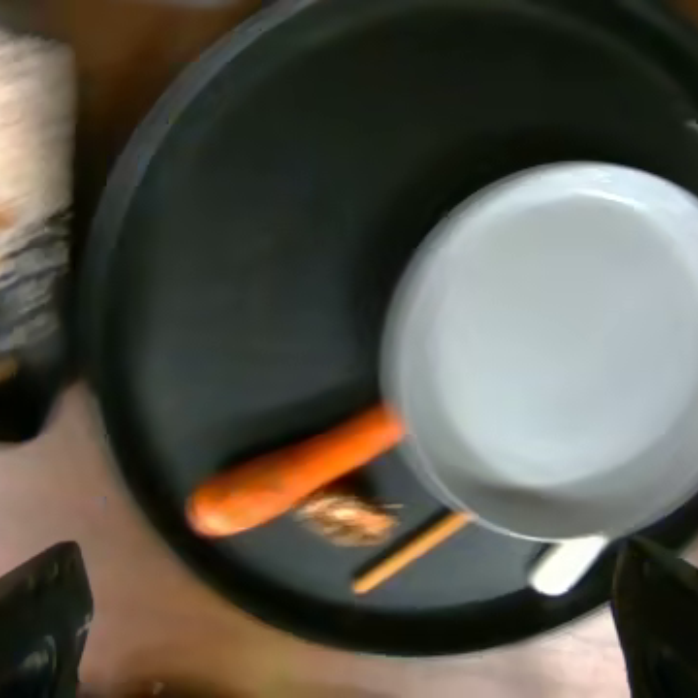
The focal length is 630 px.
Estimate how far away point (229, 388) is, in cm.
32.6
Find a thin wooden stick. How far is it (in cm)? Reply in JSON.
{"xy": [446, 526], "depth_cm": 35.5}
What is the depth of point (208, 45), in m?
0.28
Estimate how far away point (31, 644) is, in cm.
7.9
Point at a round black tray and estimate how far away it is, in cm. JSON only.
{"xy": [361, 107], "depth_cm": 29.2}
